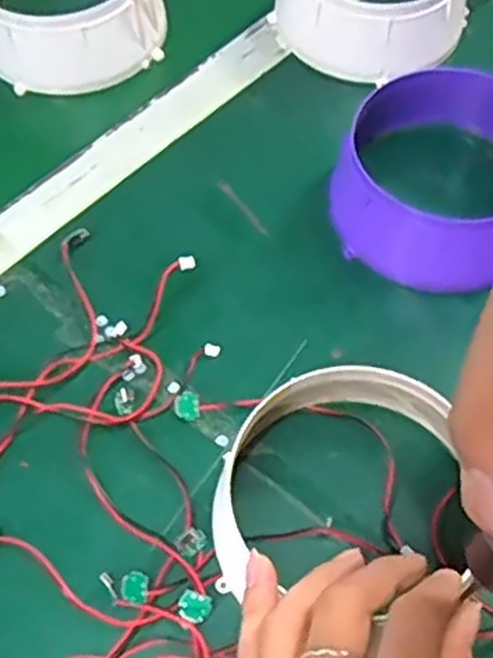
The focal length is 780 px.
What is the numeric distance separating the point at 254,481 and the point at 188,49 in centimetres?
80.1

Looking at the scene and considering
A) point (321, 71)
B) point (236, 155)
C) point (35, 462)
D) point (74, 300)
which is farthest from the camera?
point (321, 71)

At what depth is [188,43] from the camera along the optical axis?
41.32 inches

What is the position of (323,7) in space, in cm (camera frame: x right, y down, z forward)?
(4.9, -19.7, 50.4)

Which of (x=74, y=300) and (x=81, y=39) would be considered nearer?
(x=74, y=300)

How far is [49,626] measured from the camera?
1.144 feet

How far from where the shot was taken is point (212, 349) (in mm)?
416

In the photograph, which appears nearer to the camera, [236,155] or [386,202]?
[386,202]

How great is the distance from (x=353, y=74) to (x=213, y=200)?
0.462 ft

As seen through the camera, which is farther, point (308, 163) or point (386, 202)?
point (308, 163)

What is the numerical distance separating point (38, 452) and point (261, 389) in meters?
0.115

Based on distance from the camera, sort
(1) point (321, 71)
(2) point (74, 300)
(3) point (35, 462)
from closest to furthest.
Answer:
1. (3) point (35, 462)
2. (2) point (74, 300)
3. (1) point (321, 71)

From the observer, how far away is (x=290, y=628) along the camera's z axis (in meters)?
0.270

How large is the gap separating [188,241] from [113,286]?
0.050 m

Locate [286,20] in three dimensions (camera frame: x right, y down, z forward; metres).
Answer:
(0.027, -0.201, 0.537)

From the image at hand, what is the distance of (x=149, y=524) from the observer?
364mm

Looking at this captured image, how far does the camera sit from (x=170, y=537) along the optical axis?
359mm

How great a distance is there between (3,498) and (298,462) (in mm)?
143

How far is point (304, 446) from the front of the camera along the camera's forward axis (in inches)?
15.15

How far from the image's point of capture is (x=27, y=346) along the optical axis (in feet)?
1.383

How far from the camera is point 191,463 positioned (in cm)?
38.3

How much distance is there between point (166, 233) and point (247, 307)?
67 mm

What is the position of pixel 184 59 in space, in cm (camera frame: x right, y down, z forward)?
(-7.8, -34.5, 105.8)
